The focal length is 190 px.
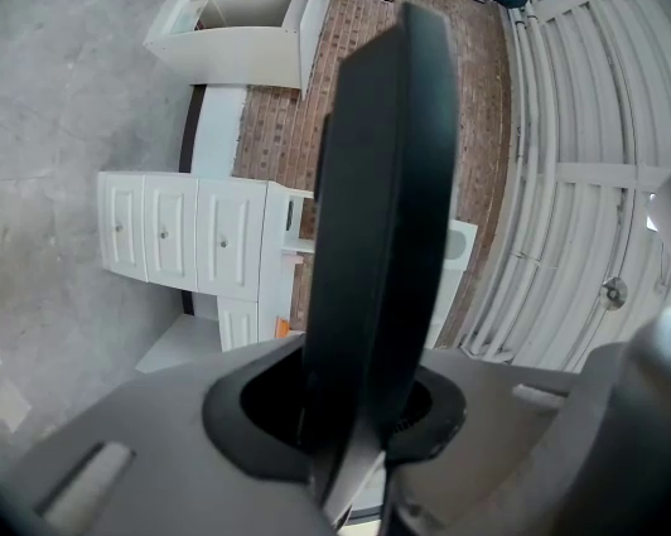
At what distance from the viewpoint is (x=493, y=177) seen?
125.6 cm

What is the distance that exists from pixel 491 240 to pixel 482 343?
0.989m

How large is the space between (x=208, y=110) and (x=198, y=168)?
0.381 meters

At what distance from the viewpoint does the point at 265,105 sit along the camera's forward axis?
89.0 cm

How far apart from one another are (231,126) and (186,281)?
0.978 meters

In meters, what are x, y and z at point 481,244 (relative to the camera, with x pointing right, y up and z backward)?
(1.330, 0.188, -1.474)

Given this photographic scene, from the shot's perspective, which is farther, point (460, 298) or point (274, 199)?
point (460, 298)

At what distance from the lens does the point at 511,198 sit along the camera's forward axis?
124.4cm

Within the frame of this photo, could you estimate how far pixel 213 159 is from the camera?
93.9cm

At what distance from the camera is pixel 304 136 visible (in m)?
1.005

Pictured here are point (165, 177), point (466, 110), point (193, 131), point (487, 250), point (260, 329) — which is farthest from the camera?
point (487, 250)

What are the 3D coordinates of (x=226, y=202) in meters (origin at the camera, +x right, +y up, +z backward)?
(-0.332, 0.192, -0.504)

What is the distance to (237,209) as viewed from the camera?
51.8 centimetres

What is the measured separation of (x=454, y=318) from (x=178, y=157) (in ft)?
8.732

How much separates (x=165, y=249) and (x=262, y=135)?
89.4 cm

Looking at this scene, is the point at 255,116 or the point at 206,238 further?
the point at 255,116

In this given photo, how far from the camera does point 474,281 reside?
1619 millimetres

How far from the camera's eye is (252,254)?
0.572 meters

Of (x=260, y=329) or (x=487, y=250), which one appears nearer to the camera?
(x=260, y=329)

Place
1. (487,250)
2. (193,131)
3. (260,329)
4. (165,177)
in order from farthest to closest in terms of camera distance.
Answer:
(487,250), (193,131), (260,329), (165,177)

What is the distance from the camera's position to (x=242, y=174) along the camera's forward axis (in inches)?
41.03

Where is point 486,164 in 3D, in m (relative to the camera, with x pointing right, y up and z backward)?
(1.291, 0.843, -1.208)

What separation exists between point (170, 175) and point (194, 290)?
39.6 centimetres
